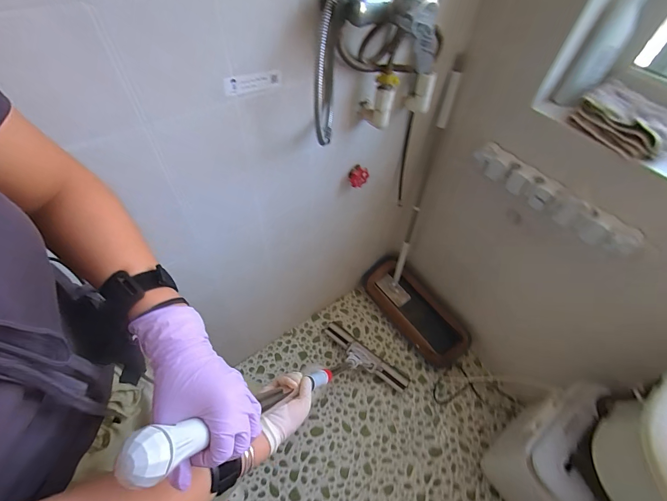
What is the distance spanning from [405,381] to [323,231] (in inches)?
26.22

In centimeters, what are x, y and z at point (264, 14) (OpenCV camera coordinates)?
(-10.3, -35.1, 46.3)

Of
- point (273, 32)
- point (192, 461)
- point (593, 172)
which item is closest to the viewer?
point (192, 461)

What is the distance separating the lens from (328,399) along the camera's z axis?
1.173m

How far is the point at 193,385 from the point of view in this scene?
27.2 cm

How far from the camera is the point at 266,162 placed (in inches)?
25.04

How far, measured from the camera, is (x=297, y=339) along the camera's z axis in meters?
1.301

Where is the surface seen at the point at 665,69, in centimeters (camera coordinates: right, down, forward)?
(74.1, -40.2, 69.2)

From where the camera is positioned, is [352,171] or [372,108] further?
[352,171]

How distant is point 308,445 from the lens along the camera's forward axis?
1082mm

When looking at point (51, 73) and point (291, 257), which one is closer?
point (51, 73)

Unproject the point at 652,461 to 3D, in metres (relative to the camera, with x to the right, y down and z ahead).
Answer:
(0.582, 0.386, 0.567)

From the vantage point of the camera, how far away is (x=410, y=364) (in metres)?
1.258

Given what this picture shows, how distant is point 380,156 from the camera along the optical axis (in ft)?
2.649

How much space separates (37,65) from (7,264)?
309 millimetres

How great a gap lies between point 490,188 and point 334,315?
806 mm

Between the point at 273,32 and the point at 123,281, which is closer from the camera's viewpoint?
the point at 123,281

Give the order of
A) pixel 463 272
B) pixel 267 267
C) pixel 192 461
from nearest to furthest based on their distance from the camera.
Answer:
pixel 192 461 → pixel 267 267 → pixel 463 272

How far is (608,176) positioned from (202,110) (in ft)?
2.662

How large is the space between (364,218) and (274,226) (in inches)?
13.65

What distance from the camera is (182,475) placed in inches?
10.23

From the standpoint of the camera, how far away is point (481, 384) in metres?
1.205

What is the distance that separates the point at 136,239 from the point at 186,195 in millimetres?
286
